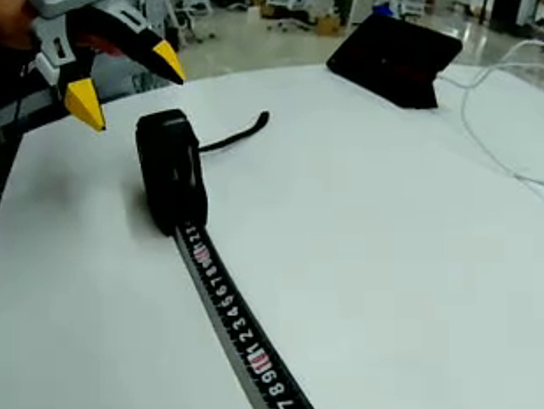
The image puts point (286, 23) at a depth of 4.349 m.
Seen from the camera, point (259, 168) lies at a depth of 0.377 m.
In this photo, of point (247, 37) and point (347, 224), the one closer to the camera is point (347, 224).
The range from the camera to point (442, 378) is 0.191 m.
